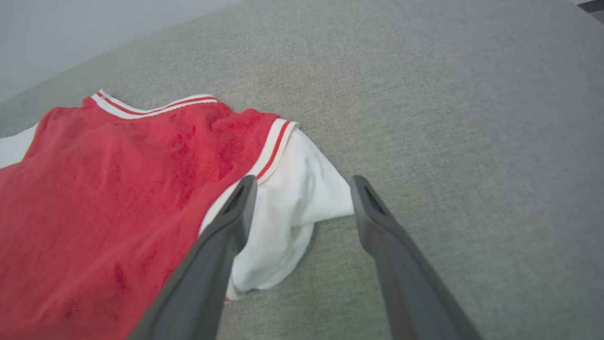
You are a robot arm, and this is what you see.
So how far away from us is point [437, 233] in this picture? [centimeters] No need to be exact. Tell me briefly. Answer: The z-distance from the camera to point [437, 233] is 13 centimeters.
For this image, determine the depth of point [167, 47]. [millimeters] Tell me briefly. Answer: Relative to the camera, point [167, 47] sits at a depth of 279 millimeters.
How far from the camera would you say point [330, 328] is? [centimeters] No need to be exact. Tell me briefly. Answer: The estimated depth of point [330, 328] from the camera is 13 centimeters.
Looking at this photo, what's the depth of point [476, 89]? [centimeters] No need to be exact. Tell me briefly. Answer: From the viewpoint of this photo, point [476, 89] is 17 centimeters away.
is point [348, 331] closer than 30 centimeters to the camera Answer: yep
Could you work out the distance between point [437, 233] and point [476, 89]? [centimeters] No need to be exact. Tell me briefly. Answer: Measured in 3D, the distance from point [437, 233] to point [476, 89] is 11 centimeters.
